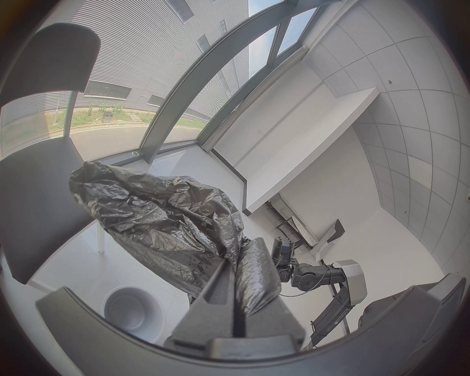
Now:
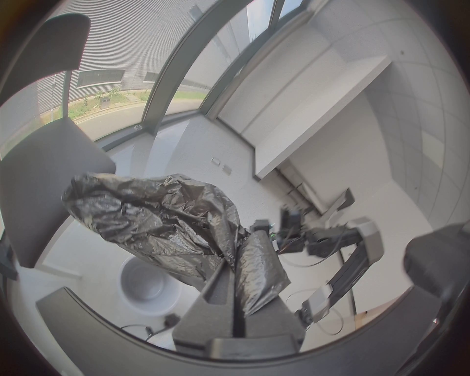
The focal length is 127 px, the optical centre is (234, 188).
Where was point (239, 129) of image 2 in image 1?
[232, 162]
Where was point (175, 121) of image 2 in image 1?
[172, 151]
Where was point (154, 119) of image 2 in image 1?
[152, 146]
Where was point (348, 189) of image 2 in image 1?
[337, 220]
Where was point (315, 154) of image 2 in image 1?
[305, 188]
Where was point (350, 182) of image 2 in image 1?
[338, 214]
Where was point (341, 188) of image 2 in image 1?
[330, 220]
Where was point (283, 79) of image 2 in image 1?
[276, 117]
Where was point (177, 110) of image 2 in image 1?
[175, 139]
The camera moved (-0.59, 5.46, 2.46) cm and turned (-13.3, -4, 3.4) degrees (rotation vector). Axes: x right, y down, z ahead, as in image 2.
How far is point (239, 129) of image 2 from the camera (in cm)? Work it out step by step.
Match in image 1: (232, 162)
Lens distortion: small
Without the rotation = (232, 162) rotated by (13.3, 4, -3.4) degrees = (239, 129)
Parallax in x = 239 − 239 = 0 px, too small to triangulate
Depth by eye ≈ 258.2 cm
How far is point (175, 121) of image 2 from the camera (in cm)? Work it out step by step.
Match in image 1: (172, 151)
Lens distortion: too large to triangulate
Depth by eye ≈ 142.9 cm
